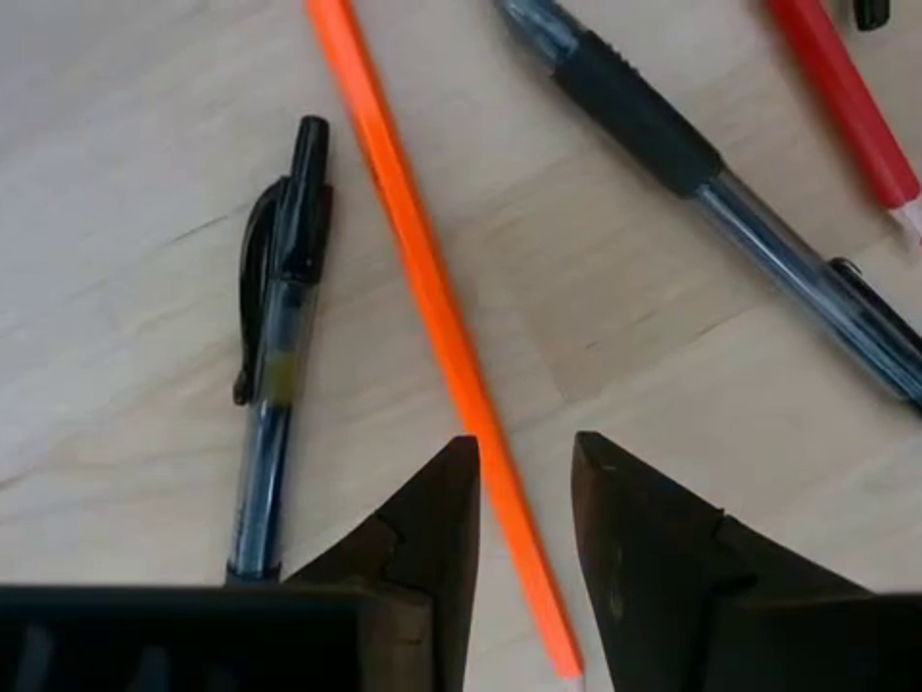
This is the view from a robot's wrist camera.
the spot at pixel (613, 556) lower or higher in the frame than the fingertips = Lower
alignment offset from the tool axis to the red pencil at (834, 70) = 6.4cm right; 6.6cm up
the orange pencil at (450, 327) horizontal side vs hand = Left
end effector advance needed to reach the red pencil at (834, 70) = 3.6cm
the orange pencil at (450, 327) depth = 12.5cm
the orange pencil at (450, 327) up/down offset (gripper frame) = 1.7cm up
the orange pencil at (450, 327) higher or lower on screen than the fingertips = Higher
